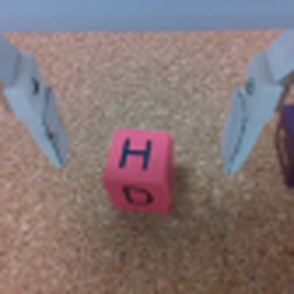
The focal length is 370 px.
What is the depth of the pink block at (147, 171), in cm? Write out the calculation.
Real span ≈ 3.7 cm
Edges: (106, 171), (173, 171)
Span in pixels = 173 − 106 = 67 px
Distance from the camera = focal length × real span ÷ span in pixels = 370 × 3.7 ÷ 67 = 20.4 cm
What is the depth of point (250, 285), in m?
0.199
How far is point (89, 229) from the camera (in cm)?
22.7
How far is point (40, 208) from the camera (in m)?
0.240
